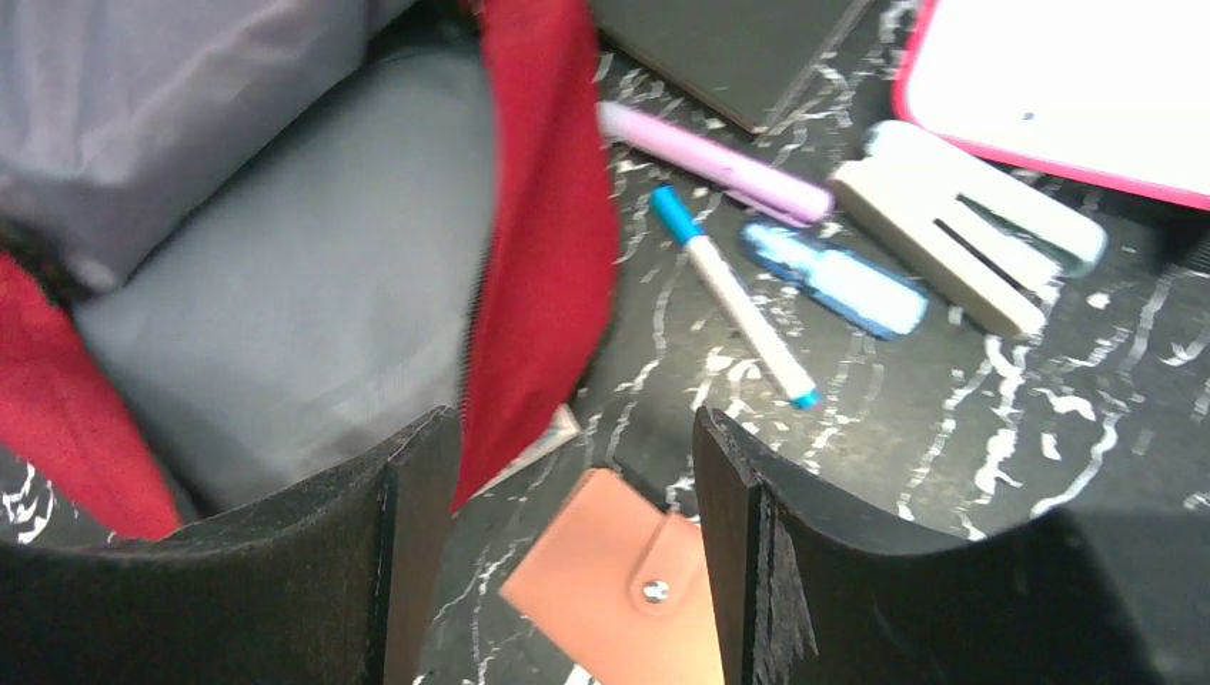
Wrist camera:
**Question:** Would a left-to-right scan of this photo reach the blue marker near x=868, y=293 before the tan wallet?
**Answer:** No.

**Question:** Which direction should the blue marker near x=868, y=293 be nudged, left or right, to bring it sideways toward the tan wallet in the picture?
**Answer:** Left.

